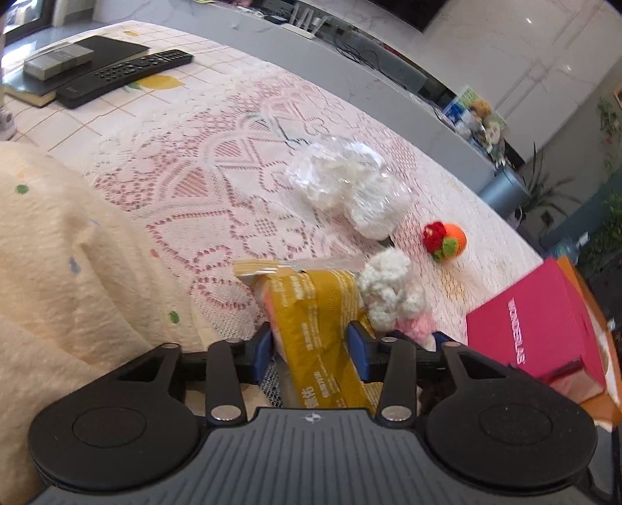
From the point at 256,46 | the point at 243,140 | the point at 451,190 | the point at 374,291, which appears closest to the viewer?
the point at 374,291

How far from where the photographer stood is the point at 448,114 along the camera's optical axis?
1510mm

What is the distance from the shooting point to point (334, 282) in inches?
5.69

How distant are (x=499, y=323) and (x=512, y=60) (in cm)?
185.2

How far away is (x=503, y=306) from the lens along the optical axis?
0.782ft

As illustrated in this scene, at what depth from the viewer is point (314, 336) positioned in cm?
13.3

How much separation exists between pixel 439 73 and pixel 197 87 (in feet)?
5.46

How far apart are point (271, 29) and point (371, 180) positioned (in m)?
1.55

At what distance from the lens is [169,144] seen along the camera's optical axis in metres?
0.22

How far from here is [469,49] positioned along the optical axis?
1176 mm

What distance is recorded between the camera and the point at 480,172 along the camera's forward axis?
4.975ft

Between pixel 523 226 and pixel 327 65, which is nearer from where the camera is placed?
pixel 327 65

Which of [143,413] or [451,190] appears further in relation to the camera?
[451,190]

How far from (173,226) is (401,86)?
5.710 feet

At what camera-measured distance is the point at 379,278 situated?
15.3 centimetres

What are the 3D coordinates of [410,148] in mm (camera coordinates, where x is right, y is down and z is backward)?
(185, -206, -491)

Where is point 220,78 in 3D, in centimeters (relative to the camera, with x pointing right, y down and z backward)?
(-12.6, -25.2, -33.2)

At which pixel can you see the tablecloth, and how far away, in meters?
(186, 182), 0.210 meters
